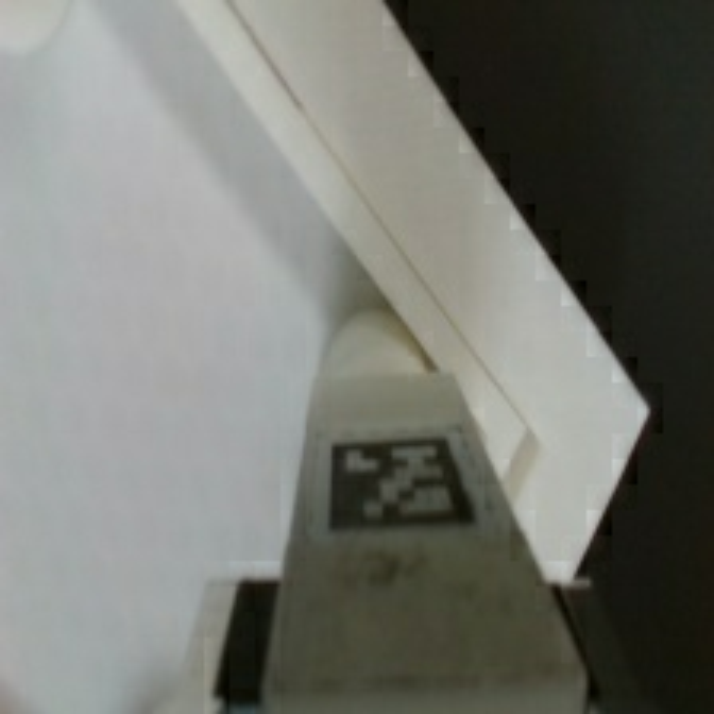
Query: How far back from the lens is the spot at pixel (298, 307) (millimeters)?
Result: Around 141 mm.
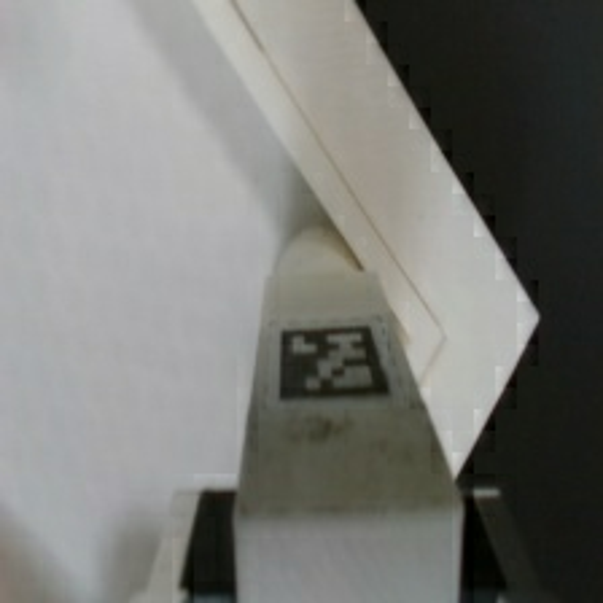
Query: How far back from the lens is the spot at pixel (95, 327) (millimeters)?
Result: Around 148 mm.
